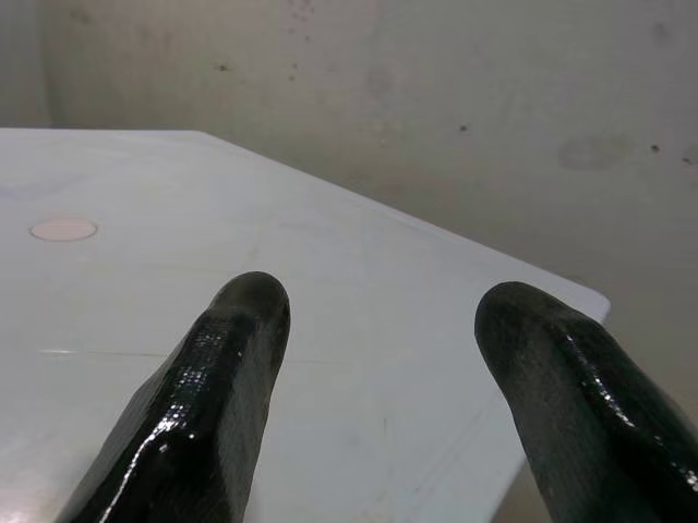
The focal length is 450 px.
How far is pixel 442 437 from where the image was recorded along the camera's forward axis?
25.5 cm

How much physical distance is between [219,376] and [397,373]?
9.87 inches

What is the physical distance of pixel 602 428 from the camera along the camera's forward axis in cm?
6.0

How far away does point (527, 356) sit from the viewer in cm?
8.1

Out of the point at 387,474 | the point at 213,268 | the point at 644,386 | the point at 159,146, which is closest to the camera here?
the point at 644,386

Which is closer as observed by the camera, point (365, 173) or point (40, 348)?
point (40, 348)

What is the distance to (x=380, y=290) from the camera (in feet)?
1.321

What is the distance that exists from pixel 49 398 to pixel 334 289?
219 mm

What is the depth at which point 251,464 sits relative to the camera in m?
0.073

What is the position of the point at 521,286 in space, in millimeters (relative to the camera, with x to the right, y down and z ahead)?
(36, 6, 94)

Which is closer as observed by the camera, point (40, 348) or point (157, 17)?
point (40, 348)

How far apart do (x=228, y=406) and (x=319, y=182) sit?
723 millimetres

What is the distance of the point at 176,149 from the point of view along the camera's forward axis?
2.594 feet

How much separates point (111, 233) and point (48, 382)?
0.688ft

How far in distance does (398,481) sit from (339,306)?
0.163 m

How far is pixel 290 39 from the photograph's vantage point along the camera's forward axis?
0.828 m

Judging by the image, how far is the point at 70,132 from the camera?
0.828 metres

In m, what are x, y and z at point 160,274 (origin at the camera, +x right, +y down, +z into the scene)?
(-0.161, 0.012, 0.372)

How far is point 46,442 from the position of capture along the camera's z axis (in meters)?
0.215

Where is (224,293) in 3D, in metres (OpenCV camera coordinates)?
(-0.026, 0.007, 0.091)

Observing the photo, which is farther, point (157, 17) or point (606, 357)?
point (157, 17)

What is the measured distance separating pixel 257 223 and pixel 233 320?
0.436 m

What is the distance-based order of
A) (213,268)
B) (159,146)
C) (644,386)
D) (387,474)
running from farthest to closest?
(159,146)
(213,268)
(387,474)
(644,386)
